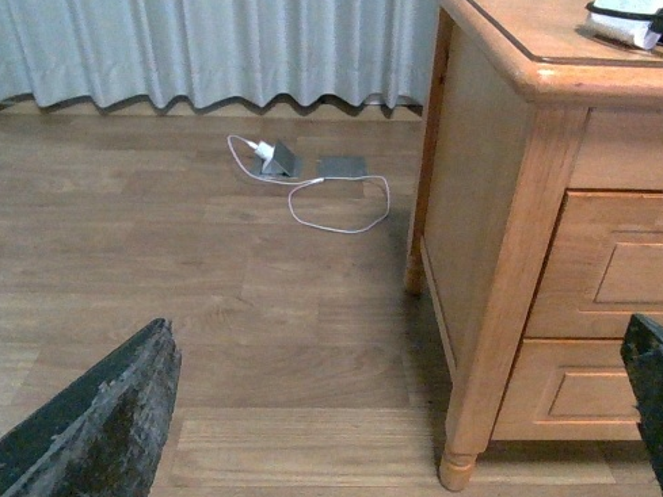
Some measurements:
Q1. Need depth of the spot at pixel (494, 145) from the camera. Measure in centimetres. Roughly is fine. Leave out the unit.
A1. 45

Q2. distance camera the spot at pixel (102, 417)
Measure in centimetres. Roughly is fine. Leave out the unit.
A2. 8

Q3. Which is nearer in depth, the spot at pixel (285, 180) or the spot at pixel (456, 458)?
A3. spot at pixel (456, 458)

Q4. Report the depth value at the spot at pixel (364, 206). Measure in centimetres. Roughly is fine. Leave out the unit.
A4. 122

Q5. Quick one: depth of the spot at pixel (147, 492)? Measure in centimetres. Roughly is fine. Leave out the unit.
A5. 9

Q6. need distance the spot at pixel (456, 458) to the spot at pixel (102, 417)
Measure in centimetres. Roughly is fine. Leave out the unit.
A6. 60

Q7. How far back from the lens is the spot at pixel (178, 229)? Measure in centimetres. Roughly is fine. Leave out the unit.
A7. 112

